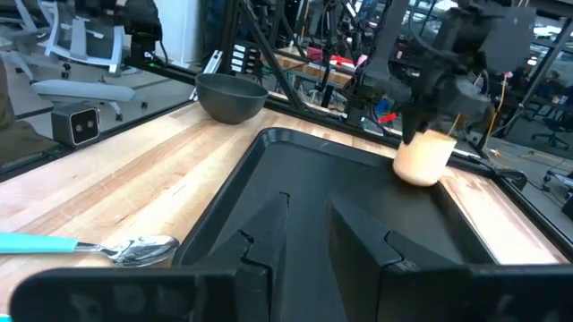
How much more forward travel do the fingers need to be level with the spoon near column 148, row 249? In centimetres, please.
11.6 cm.
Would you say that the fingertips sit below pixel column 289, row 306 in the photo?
No.
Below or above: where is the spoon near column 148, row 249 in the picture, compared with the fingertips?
Below.
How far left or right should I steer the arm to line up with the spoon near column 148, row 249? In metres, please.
Left: 0.131 m.
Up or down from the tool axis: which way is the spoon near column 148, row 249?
Down.
